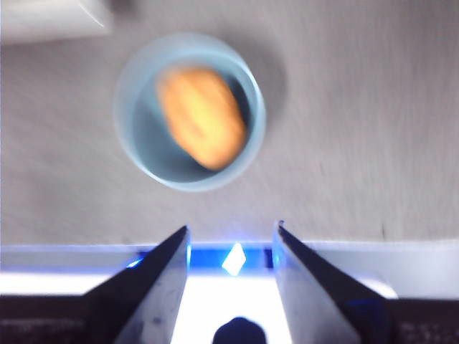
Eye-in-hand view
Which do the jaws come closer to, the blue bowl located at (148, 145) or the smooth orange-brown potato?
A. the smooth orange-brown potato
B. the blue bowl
A

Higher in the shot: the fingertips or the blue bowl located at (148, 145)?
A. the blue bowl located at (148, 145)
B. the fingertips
A

